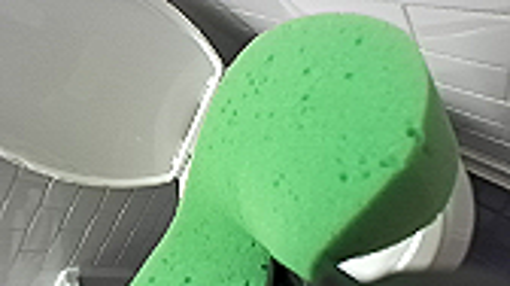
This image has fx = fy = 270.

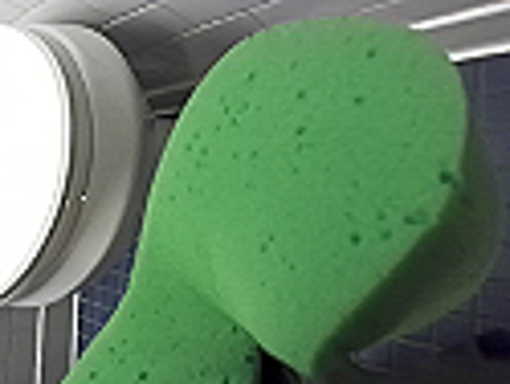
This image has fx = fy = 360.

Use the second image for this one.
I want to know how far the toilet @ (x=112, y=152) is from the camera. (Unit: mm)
The toilet @ (x=112, y=152) lies at roughly 331 mm from the camera.
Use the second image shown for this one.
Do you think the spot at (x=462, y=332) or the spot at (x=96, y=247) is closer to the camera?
In the comparison between the spot at (x=462, y=332) and the spot at (x=96, y=247), the closer to the camera is the spot at (x=96, y=247).
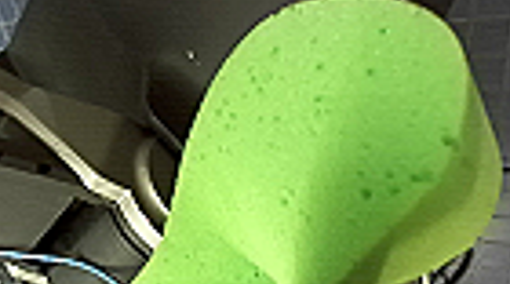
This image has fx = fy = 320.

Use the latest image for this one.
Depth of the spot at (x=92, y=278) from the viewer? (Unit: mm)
The distance between the lens and the spot at (x=92, y=278) is 265 mm.
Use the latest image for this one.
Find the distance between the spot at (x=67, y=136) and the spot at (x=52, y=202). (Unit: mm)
The 3D distance between the spot at (x=67, y=136) and the spot at (x=52, y=202) comes to 51 mm.
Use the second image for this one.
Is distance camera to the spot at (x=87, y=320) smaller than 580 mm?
No
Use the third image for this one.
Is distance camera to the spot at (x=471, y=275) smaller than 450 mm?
No
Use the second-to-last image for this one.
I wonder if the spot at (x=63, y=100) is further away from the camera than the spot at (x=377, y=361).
No
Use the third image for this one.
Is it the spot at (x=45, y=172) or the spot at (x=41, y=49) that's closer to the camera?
Out of the spot at (x=45, y=172) and the spot at (x=41, y=49), closest to the camera is the spot at (x=45, y=172).
